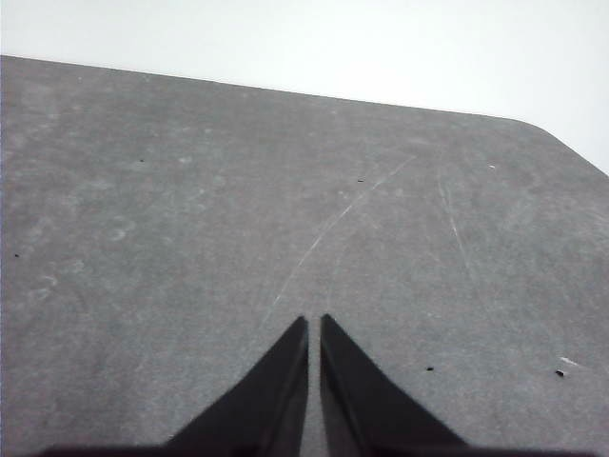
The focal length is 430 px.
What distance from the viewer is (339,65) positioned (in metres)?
0.67

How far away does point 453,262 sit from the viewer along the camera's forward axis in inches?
14.51

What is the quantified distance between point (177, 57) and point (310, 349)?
536 mm

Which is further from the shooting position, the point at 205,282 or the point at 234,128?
the point at 234,128

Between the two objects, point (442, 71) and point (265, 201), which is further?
point (442, 71)

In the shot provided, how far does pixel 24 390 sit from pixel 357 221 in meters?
0.28

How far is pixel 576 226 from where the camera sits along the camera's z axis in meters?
0.46

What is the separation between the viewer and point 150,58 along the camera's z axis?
63.8 centimetres

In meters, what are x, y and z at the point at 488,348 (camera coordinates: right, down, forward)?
(0.119, 0.082, 0.291)

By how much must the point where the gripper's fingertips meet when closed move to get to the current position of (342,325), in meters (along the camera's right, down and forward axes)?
(0.019, 0.036, 0.163)

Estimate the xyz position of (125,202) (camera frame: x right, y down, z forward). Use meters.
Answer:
(-0.157, -0.021, 0.362)

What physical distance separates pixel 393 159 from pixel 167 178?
271mm

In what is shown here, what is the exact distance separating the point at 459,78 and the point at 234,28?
14.13 inches

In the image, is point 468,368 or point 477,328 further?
point 477,328

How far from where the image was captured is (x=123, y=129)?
477 millimetres

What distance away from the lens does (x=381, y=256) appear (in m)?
0.36

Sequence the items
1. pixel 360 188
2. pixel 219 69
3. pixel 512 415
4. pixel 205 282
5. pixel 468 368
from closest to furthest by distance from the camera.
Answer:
pixel 512 415 → pixel 468 368 → pixel 205 282 → pixel 360 188 → pixel 219 69

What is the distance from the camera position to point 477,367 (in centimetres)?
27.6

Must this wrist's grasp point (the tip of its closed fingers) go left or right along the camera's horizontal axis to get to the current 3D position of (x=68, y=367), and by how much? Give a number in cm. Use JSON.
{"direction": "left", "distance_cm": 13.1}

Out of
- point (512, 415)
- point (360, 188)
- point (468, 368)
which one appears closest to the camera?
point (512, 415)

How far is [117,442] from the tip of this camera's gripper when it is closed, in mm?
140

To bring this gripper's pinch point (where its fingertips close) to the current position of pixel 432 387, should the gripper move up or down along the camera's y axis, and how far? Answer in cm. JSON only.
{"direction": "down", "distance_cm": 6.6}

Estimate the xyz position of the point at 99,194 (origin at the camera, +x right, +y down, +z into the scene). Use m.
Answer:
(-0.180, -0.028, 0.365)

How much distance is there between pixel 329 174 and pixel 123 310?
0.27 m

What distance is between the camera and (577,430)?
0.815 ft

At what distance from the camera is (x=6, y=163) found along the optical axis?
38.1cm
